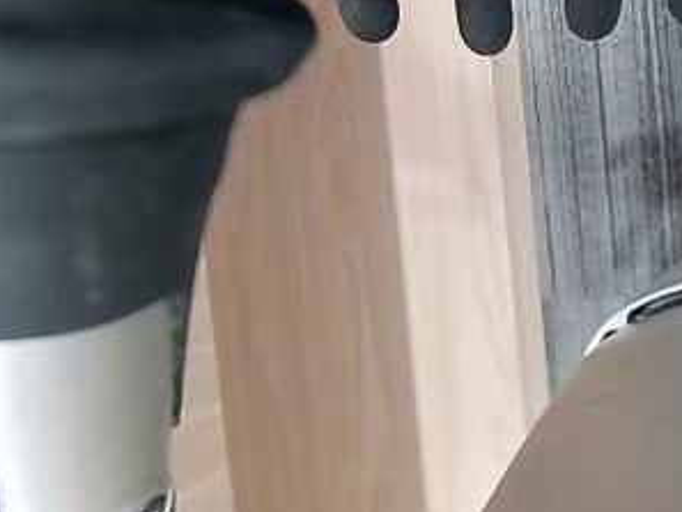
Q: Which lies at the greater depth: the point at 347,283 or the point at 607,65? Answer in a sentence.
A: Between the point at 347,283 and the point at 607,65, the one lying at greater depth is the point at 347,283.
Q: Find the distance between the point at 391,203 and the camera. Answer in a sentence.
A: The point at 391,203 sits 67.6 centimetres from the camera.
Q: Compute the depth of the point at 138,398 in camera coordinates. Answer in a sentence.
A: The depth of the point at 138,398 is 6.8 centimetres.
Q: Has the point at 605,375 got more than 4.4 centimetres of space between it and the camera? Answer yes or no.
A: Yes
